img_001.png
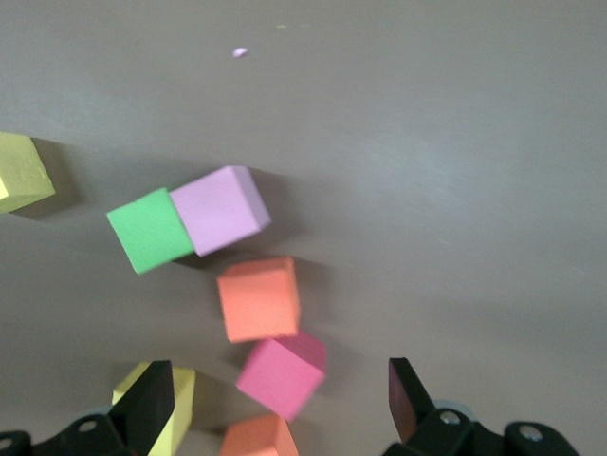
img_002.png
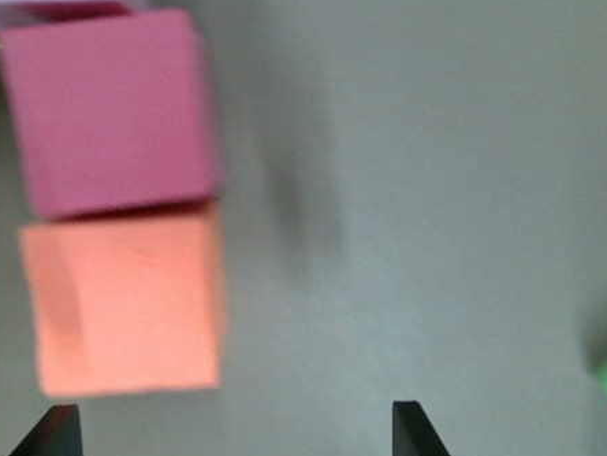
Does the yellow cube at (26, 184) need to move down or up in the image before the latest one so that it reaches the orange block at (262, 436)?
down
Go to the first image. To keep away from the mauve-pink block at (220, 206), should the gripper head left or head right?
right
